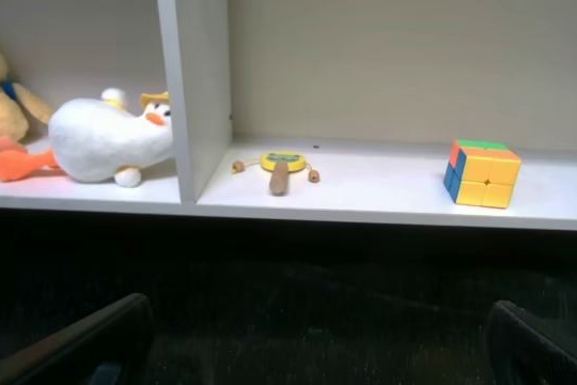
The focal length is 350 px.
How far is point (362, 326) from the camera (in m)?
0.320
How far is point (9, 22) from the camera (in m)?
0.415
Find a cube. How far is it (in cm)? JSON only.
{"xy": [484, 166], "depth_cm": 32.8}
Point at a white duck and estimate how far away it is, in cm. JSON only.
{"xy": [109, 142], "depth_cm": 31.4}
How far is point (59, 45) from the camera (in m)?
0.424
